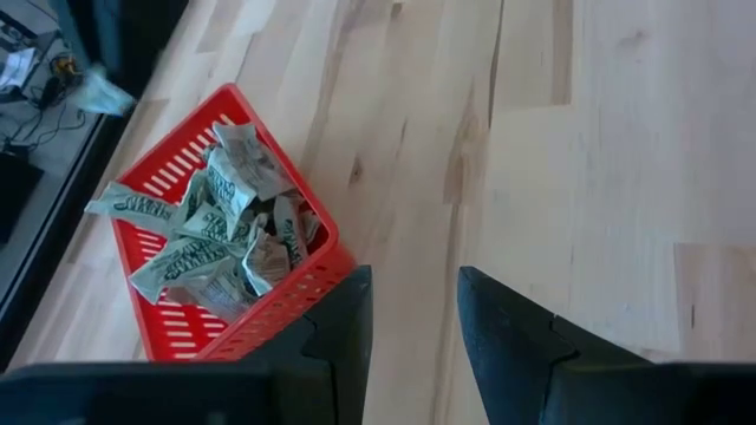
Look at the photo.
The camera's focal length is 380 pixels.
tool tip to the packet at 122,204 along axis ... 5.1 inches
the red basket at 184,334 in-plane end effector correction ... Left 4.6 inches, down 3.0 inches
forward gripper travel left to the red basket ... 2.9 inches
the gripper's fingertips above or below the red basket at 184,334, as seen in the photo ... Above
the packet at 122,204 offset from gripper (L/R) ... Left 6.8 inches
